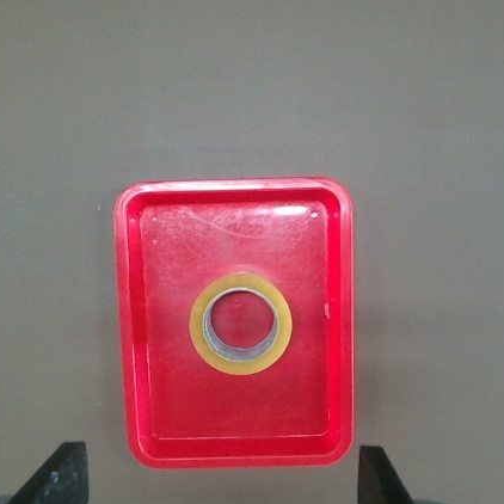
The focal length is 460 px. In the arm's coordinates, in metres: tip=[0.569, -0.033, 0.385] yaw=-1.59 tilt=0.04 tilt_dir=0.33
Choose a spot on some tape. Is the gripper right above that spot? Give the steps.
Tape: pixel (239, 361)
Where the gripper would land: (250, 313)
Offset right in the picture ≈ -0.011 m
Offset up in the picture ≈ -0.047 m
Picture right, in the arm's axes = (cos(yaw), sin(yaw)) = (cos(-1.59), sin(-1.59)) = (-0.019, -1.000)
Picture up, in the arm's axes = (-sin(yaw), cos(yaw)) = (1.000, -0.019)
Move = offset right × picture right + offset up × picture up = -0.011 × (-0.019, -1.000) + (-0.047) × (1.000, -0.019) = (-0.047, 0.012) m
Target = tip + move = (0.569, -0.033) + (-0.047, 0.012) = (0.522, -0.021) m
Distance to move = √((-0.047)² + 0.012²) = 0.049 m
Lined up (within 0.02 m)? 0.049 ≥ 0.02, so no
